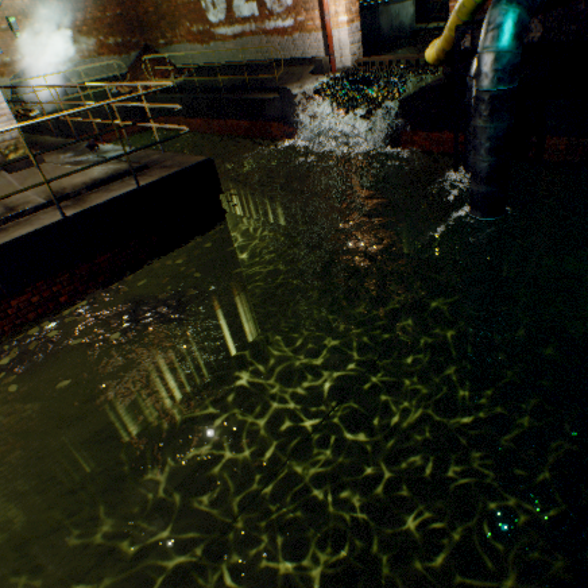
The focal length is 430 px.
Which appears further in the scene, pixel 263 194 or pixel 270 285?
pixel 263 194

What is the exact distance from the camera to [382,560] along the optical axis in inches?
264

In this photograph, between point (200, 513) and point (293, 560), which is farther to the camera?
point (200, 513)

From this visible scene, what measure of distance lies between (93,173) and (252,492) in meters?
6.45

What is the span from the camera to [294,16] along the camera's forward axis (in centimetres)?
1341

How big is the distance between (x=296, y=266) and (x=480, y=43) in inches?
362

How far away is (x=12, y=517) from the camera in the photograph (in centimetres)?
744

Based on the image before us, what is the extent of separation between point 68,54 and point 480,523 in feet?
65.7

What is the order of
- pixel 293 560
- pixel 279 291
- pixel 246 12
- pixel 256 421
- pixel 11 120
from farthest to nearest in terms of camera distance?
1. pixel 246 12
2. pixel 279 291
3. pixel 256 421
4. pixel 11 120
5. pixel 293 560

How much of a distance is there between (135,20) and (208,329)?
15.8 metres

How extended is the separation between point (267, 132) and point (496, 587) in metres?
12.6

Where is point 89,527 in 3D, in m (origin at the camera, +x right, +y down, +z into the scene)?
(-3.41, 3.97, 7.77)

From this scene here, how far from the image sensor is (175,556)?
7411 millimetres

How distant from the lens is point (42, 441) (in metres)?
7.46

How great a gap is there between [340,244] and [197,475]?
26.5 feet

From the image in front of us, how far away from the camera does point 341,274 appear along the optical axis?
1312 centimetres

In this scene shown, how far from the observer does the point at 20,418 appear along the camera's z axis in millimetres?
7123

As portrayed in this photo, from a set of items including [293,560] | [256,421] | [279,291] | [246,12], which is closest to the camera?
[293,560]

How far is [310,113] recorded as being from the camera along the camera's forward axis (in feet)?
39.3

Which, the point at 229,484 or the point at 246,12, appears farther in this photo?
the point at 246,12

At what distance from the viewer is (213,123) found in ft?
49.9

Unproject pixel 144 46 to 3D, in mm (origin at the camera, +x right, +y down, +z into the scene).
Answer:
(-6165, -10452, 18982)

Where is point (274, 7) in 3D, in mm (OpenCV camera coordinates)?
(-548, -9051, 13740)
